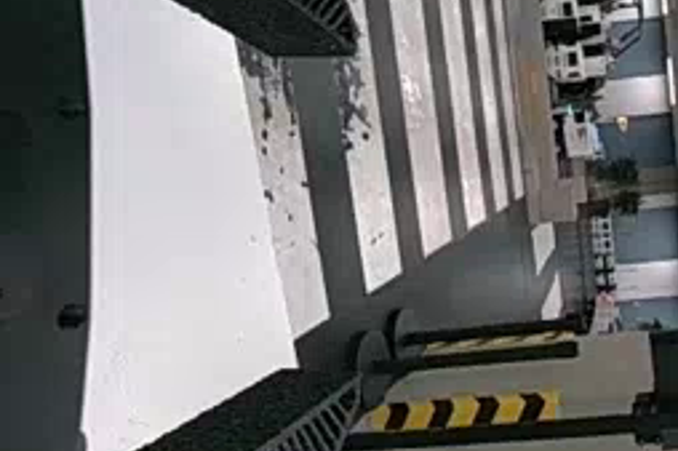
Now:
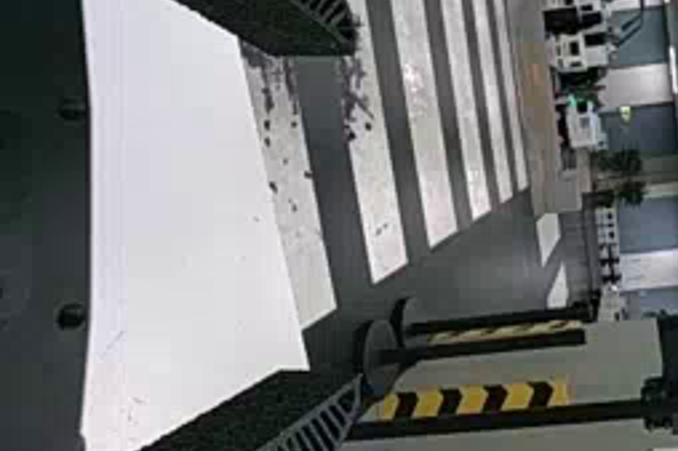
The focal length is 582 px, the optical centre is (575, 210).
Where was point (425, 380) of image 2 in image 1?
[417, 391]
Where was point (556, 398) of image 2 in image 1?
[547, 412]
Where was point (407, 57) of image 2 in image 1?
[405, 68]
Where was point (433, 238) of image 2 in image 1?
[428, 248]
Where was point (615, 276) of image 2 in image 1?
[609, 286]
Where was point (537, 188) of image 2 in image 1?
[533, 197]
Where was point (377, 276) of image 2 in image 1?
[371, 285]
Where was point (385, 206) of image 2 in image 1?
[381, 216]
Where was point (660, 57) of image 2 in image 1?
[658, 68]
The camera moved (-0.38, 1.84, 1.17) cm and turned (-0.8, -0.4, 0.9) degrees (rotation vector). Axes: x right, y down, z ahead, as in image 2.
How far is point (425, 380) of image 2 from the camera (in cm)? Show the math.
In image 1: (417, 391)
Lens distortion: small
Corrected for the turn = (417, 391) rotated by (0.8, 0.4, -0.9) degrees = (425, 384)
Disparity in y = 384 - 380 = 4 px, too small to triangulate
Depth ≈ 249.2 cm
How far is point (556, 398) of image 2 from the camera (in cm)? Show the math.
In image 1: (547, 412)
Lens distortion: small
Corrected for the turn = (547, 412) rotated by (0.8, 0.4, -0.9) degrees = (554, 403)
Disparity in y = 403 - 398 = 5 px, too small to triangulate
Depth ≈ 229.2 cm
